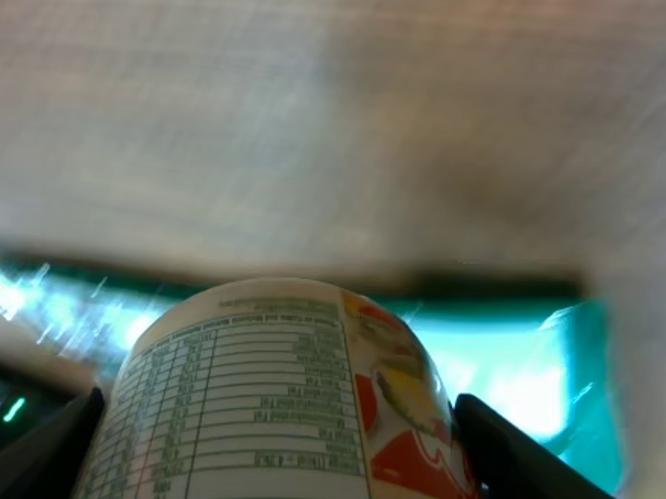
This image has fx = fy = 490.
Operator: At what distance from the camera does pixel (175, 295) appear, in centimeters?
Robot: 19.3cm
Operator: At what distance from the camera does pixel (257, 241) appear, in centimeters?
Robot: 15.8cm
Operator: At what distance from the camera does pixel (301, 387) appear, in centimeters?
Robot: 7.2cm
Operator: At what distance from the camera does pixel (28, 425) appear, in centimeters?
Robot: 41.2cm
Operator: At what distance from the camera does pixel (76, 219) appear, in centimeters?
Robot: 18.6cm
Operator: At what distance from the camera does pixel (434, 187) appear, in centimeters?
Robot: 11.8cm
